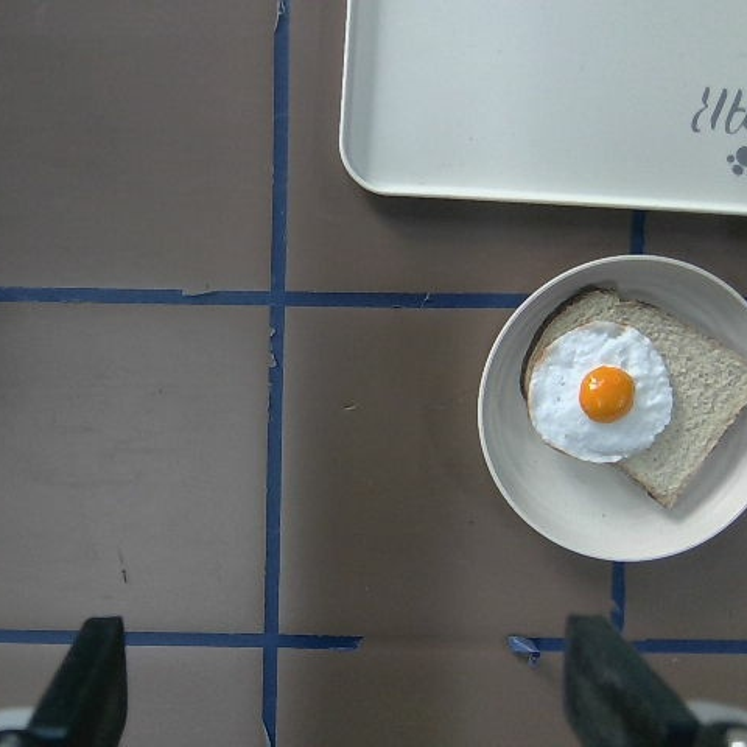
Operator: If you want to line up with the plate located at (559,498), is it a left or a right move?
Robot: With the gripper as reference, the plate located at (559,498) sits to the right.
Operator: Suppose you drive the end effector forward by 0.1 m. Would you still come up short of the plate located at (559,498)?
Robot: yes
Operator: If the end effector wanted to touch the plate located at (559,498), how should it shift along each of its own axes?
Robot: Measured from the fingertips in the gripper's frame, the plate located at (559,498) lies 0.172 m right, 0.062 m down and 0.325 m forward.
